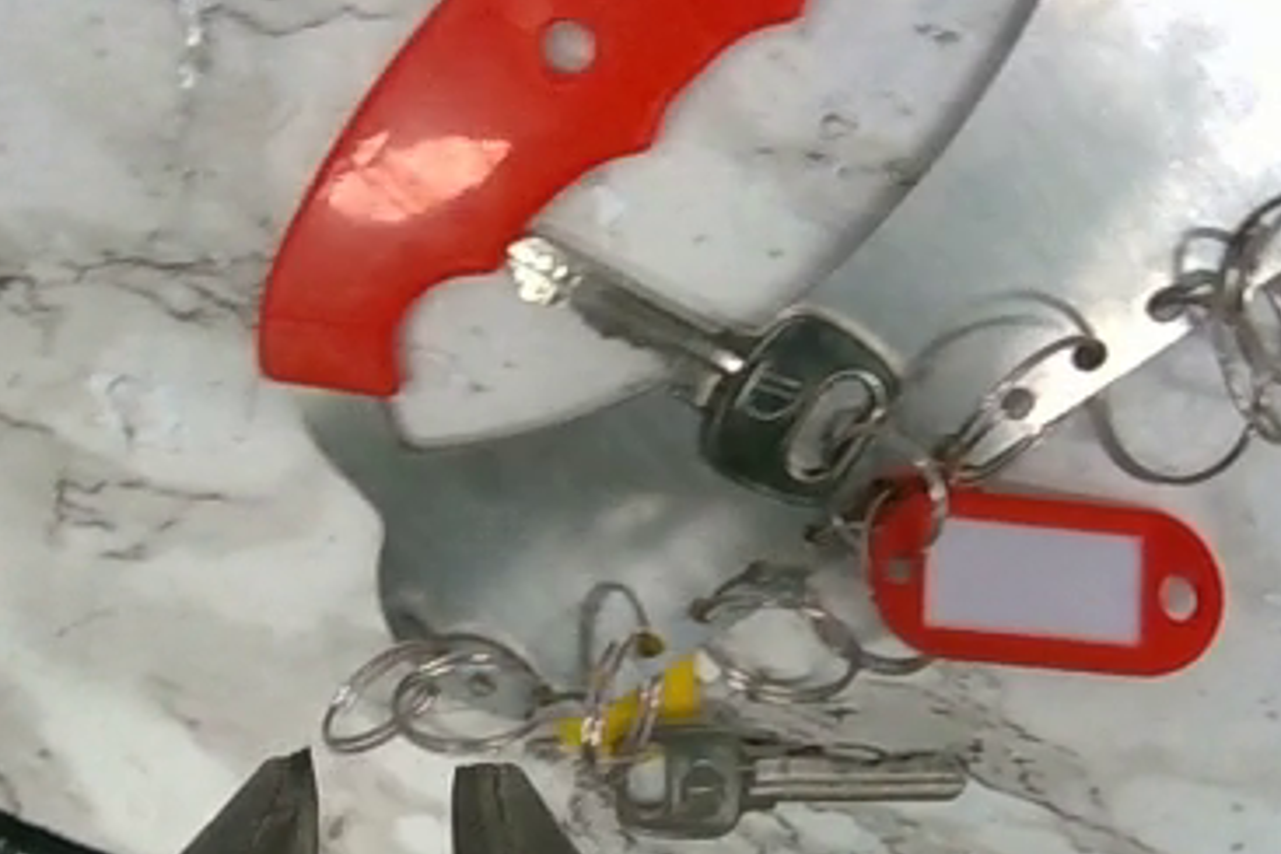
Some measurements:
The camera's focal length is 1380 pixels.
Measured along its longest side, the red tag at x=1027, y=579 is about 0.05 m.
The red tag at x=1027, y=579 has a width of 0.02 m.
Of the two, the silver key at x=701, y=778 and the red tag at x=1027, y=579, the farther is the silver key.
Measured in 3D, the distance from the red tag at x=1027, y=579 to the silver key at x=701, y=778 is 0.06 m.
